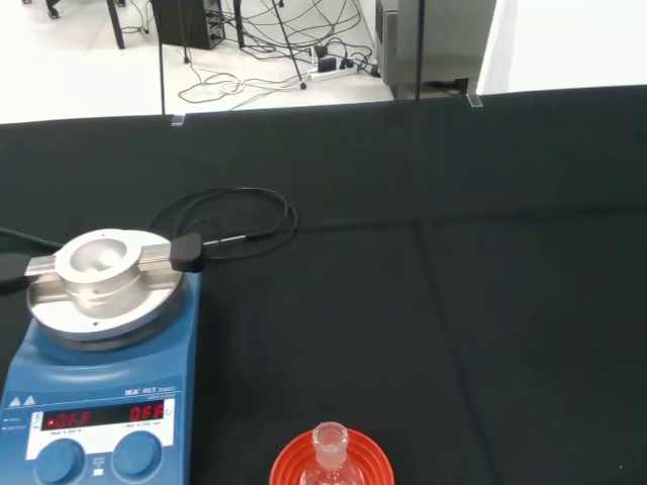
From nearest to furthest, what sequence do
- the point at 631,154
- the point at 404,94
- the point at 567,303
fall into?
the point at 567,303 → the point at 631,154 → the point at 404,94

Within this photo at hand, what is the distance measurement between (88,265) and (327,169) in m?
0.397

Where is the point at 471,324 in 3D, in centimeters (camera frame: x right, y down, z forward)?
(15.2, 8.6, 65.0)

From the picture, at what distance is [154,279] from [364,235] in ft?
0.924

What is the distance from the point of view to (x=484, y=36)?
214.3 centimetres

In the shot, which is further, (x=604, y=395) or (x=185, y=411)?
(x=604, y=395)

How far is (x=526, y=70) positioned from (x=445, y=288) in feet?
4.415

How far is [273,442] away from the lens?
1.803ft

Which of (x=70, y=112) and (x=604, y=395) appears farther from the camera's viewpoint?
(x=70, y=112)

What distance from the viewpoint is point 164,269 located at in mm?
584

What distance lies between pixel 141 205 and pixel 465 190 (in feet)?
1.432

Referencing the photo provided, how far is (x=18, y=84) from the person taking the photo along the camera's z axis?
2.661 m

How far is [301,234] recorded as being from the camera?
2.534 feet

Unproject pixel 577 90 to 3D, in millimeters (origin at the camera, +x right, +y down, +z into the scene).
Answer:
(423, -259, 1050)

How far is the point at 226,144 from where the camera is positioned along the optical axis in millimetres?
944

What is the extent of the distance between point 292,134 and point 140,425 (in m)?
0.557

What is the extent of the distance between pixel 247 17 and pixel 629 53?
2209 millimetres

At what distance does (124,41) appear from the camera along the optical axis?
298.1 cm

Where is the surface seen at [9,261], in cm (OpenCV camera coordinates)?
(-29.7, 1.7, 58.5)

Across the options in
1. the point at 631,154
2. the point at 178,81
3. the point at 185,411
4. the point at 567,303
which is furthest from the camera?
the point at 178,81

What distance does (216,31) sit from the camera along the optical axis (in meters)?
2.934

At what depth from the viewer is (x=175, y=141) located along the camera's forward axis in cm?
95.6

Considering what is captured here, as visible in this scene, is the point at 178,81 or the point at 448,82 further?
the point at 178,81
